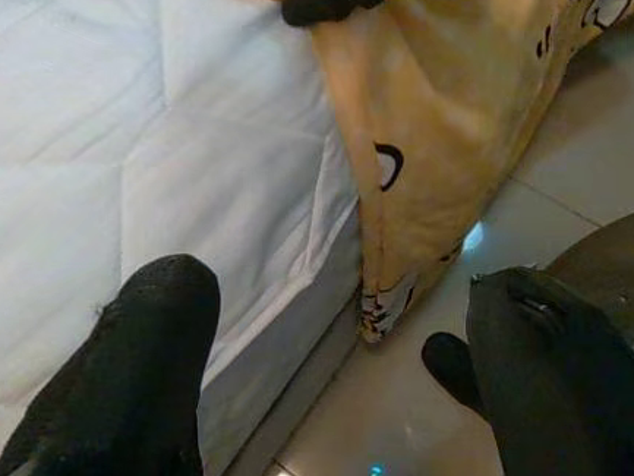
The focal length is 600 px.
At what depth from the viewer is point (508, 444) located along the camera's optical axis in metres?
0.085

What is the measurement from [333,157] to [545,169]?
639mm

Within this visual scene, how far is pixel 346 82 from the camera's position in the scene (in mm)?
322

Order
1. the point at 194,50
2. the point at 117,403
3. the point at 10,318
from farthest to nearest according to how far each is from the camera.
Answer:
1. the point at 194,50
2. the point at 10,318
3. the point at 117,403

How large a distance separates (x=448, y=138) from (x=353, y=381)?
492 millimetres

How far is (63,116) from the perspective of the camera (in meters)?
0.268

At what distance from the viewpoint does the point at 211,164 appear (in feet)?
0.939

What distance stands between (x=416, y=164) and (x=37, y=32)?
9.01 inches

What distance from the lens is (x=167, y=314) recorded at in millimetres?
81

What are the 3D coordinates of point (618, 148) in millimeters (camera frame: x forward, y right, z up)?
(899, 450, 133)

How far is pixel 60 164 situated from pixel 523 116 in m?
0.340

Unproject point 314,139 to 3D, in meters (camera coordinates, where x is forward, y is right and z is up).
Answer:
(0.321, -0.002, 0.053)

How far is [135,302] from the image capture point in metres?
0.082

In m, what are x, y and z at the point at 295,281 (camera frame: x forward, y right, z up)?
(0.341, -0.013, -0.025)

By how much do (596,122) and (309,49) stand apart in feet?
2.432

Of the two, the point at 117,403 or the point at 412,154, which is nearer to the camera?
the point at 117,403

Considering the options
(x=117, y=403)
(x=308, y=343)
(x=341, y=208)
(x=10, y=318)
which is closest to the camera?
(x=117, y=403)

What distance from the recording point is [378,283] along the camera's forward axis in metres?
0.513

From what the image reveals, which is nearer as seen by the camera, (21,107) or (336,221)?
(21,107)

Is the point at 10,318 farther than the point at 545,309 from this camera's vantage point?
Yes

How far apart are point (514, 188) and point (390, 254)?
487mm

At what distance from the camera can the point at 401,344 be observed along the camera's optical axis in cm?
82.7

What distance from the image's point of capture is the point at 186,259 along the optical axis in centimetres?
9.6
